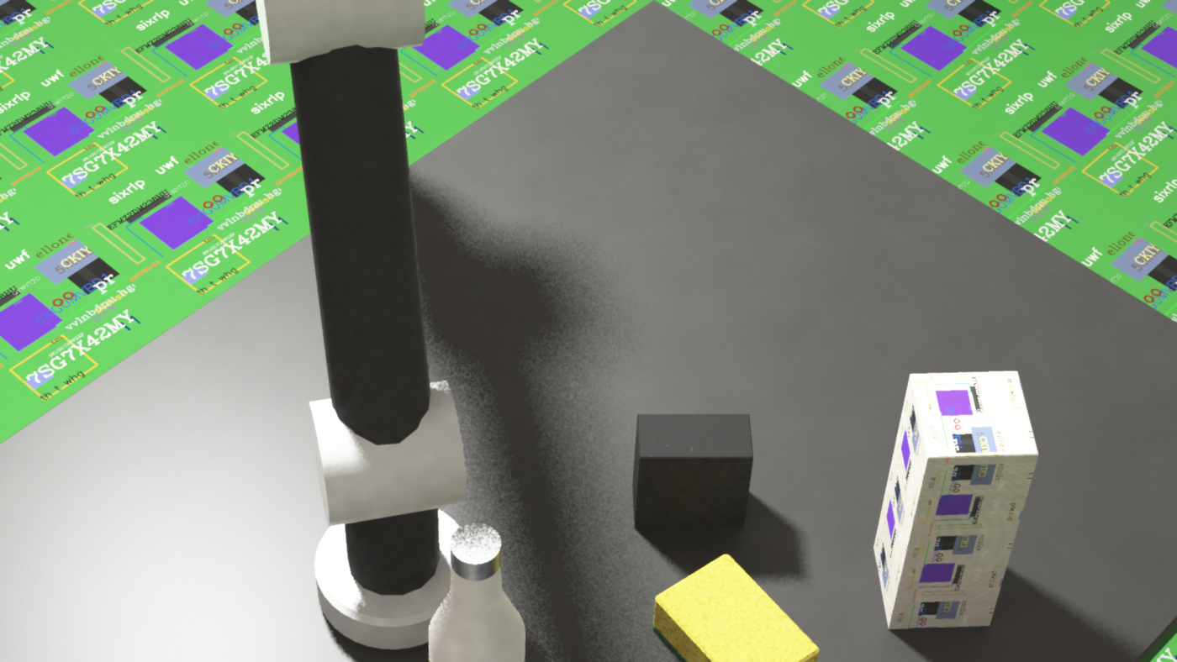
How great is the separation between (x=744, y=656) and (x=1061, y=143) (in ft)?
6.324

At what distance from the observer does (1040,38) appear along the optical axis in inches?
134.37

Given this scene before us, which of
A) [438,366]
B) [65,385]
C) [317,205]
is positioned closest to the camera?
[317,205]

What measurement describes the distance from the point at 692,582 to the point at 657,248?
1.177ft

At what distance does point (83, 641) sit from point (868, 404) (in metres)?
0.603

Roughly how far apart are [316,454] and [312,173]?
21.6 cm

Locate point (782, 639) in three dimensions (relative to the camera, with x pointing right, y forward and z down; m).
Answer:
(0.130, 1.498, 0.208)

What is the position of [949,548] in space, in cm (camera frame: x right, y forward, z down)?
(24.1, 148.5, 14.5)

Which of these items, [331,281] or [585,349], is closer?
[331,281]

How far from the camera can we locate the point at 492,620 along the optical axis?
1.341 m

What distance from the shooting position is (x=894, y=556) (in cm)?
152.3

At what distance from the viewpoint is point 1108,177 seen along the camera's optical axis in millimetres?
3211

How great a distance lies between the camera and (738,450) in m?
1.551

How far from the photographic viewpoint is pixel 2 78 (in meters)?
3.282

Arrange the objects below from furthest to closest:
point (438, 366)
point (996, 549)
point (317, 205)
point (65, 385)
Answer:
point (65, 385) → point (438, 366) → point (996, 549) → point (317, 205)

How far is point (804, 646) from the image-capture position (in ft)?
4.905

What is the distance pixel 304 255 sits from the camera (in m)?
1.777

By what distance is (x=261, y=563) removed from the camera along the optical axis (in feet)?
5.168

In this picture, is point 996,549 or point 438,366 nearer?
point 996,549

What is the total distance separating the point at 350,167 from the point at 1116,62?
2291mm

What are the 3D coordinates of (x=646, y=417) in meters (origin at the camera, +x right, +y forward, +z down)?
(0.041, 1.569, 0.061)

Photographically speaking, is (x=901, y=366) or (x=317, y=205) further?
(x=901, y=366)

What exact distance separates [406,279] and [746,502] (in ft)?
1.145
